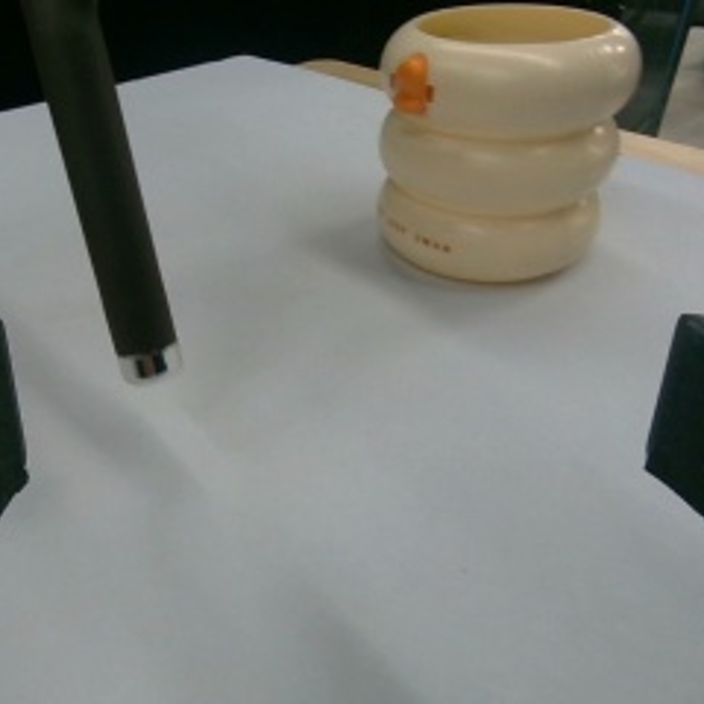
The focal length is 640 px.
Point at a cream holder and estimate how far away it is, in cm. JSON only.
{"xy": [511, 77], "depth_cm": 22.9}
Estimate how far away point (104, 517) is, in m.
0.20
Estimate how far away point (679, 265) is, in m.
0.29
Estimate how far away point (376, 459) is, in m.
0.21
